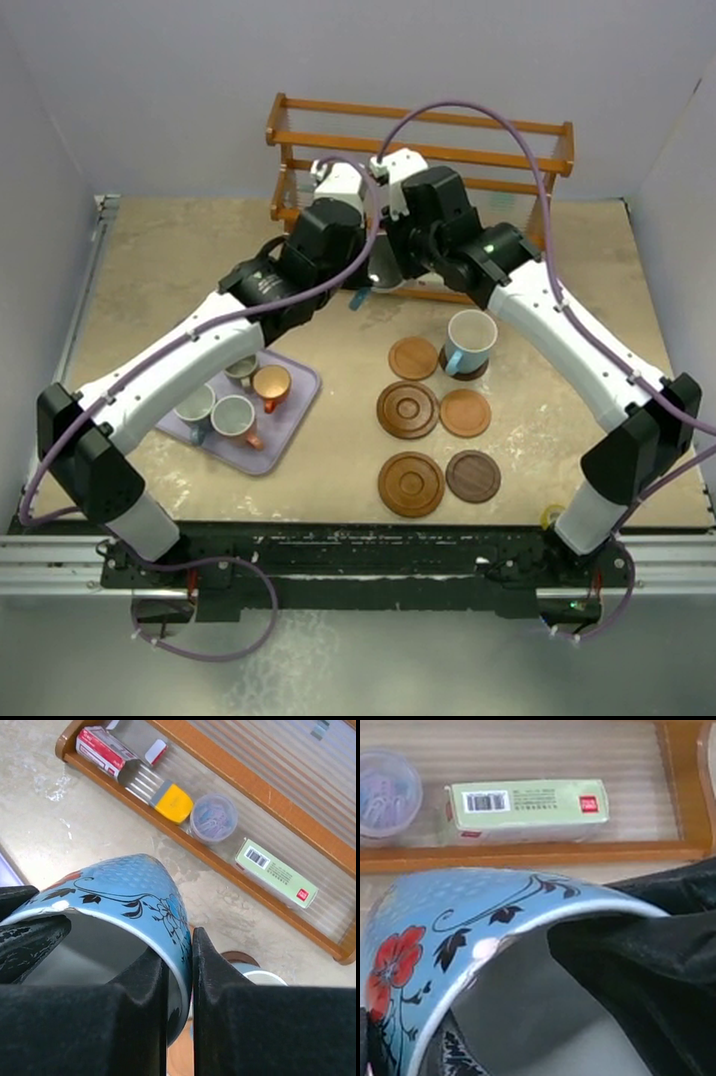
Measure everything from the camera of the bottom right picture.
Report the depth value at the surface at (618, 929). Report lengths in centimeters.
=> About 13.6 centimeters
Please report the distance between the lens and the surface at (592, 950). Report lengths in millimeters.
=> About 152 millimeters
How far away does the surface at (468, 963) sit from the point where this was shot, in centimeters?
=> About 11.6 centimeters
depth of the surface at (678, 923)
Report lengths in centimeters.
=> About 12.2 centimeters
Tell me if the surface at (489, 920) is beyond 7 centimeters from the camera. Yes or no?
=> Yes
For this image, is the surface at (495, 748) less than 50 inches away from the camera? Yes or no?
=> Yes
